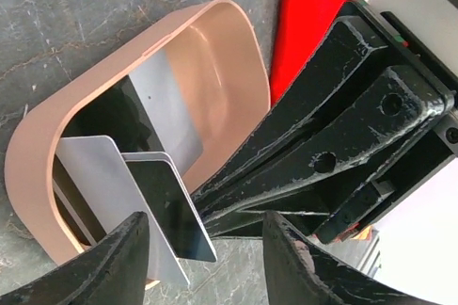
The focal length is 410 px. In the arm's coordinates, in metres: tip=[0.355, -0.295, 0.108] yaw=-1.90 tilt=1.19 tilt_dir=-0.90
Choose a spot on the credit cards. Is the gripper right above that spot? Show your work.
Credit cards: at (109, 178)
Where the gripper would land: (72, 209)
Offset right in the image ≈ -0.003 m
Offset up in the image ≈ 0.016 m
Image right, in the arm's axes = (cos(yaw), sin(yaw)) = (cos(-1.90), sin(-1.90)) = (-0.323, -0.946)
Image up, in the arm's axes = (-sin(yaw), cos(yaw)) = (0.946, -0.323)
Move = offset right * image right + offset up * image up = -0.003 * (-0.323, -0.946) + 0.016 * (0.946, -0.323) = (0.016, -0.002) m
New position = tip + move = (0.355, -0.295) + (0.016, -0.002) = (0.371, -0.297) m
Distance to move = sqrt(0.016^2 + (-0.002)^2) = 0.016 m
Lined up (within 0.02 m)? 0.016 < 0.02, so yes
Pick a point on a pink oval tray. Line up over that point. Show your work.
Pink oval tray: at (25, 186)
Where the gripper would land: (72, 209)
Offset right in the image ≈ -0.029 m
Offset up in the image ≈ 0.012 m
Image right, in the arm's axes = (cos(yaw), sin(yaw)) = (cos(-1.90), sin(-1.90)) = (-0.323, -0.946)
Image up, in the arm's axes = (-sin(yaw), cos(yaw)) = (0.946, -0.323)
Move = offset right * image right + offset up * image up = -0.029 * (-0.323, -0.946) + 0.012 * (0.946, -0.323) = (0.021, 0.024) m
New position = tip + move = (0.355, -0.295) + (0.021, 0.024) = (0.376, -0.271) m
Distance to move = sqrt(0.021^2 + 0.024^2) = 0.032 m
Already lined up (within 0.02 m)? 0.032 >= 0.02, so no
